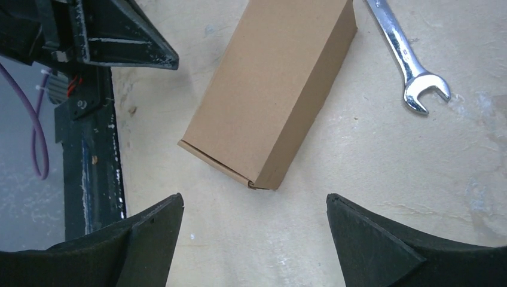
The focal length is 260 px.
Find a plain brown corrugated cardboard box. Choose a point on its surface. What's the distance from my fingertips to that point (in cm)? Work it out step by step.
Where the fingertips would meet: at (255, 193), depth ≈ 14.8 cm
Plain brown corrugated cardboard box: at (277, 72), depth ≈ 22.0 cm
Forward = object depth - fingertip depth = 22.0 - 14.8 = 7.2 cm
Right of the fingertips ≈ 1.8 cm
Down from the fingertips ≈ -9.0 cm
Straight-line distance = √(forward² + right² + down²) = √(7.2² + 1.8² + (-9.0)²) = 11.7 cm
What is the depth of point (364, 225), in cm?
9.8
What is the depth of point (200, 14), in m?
0.346
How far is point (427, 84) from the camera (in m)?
0.215
